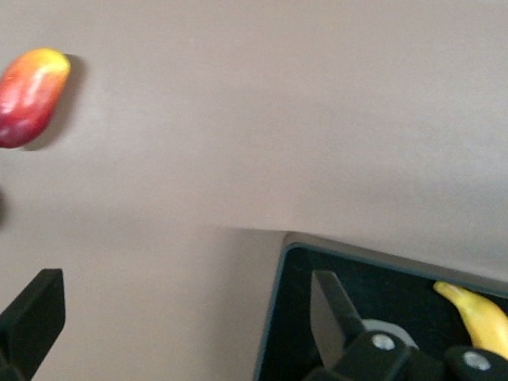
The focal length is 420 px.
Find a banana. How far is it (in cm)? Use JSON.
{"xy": [491, 330], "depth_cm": 38.6}
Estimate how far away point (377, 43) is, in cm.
44.7
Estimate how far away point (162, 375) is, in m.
0.46
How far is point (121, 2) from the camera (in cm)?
48.2
